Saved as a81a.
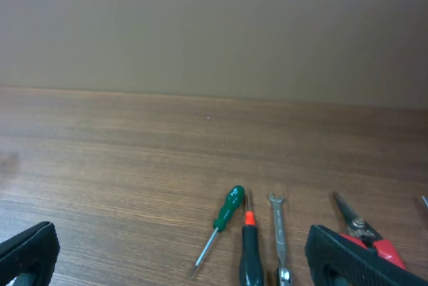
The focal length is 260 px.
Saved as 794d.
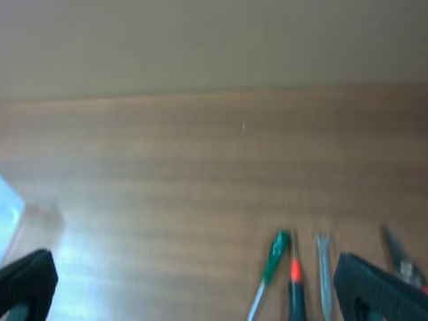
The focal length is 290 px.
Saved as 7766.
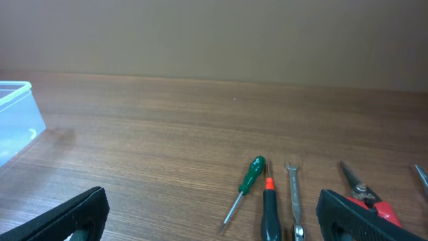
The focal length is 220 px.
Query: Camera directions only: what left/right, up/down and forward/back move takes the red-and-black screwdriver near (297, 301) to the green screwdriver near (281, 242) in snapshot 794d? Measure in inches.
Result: left by 0.2, up by 2.1 and forward by 1.9
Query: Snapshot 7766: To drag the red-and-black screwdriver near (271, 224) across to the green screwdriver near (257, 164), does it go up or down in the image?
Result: up
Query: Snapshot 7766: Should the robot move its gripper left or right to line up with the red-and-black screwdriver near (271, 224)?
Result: right
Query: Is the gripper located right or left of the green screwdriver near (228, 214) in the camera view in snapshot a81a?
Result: left
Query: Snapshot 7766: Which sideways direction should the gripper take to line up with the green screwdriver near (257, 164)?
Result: right
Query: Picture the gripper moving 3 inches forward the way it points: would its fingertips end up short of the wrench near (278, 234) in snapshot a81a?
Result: yes
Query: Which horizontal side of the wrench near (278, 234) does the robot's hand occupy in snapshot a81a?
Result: left
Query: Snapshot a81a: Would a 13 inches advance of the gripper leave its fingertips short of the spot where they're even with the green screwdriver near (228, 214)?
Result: no
